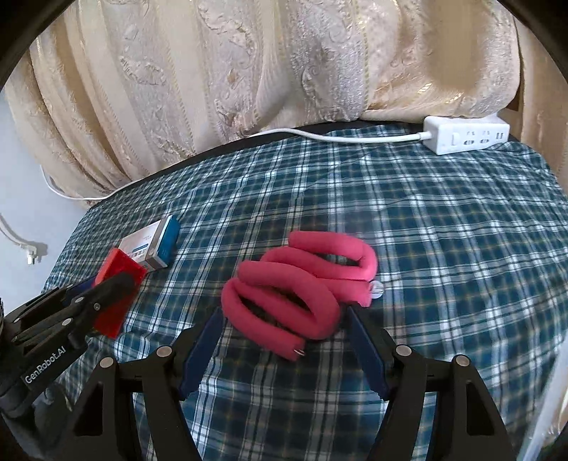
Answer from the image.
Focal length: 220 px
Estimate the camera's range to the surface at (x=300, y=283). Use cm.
In this image, the depth of the surface at (x=300, y=283) is roughly 12.1 cm.
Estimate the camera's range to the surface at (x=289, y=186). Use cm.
In this image, the depth of the surface at (x=289, y=186) is roughly 23.2 cm.
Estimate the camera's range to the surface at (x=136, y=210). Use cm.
In this image, the depth of the surface at (x=136, y=210) is roughly 33.3 cm.
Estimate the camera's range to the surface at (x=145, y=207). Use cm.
In this image, the depth of the surface at (x=145, y=207) is roughly 32.3 cm.
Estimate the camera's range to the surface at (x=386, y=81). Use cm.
In this image, the depth of the surface at (x=386, y=81) is roughly 22.5 cm.
